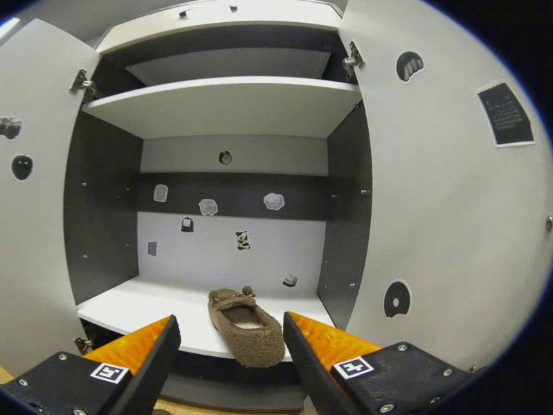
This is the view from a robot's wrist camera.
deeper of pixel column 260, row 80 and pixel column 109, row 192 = pixel column 109, row 192
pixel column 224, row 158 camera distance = 538 mm
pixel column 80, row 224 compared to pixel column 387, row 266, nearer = pixel column 387, row 266
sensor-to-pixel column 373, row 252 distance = 292 mm
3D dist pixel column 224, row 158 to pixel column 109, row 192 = 298 mm
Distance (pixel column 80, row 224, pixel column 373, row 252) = 495 mm
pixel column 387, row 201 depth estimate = 263 mm
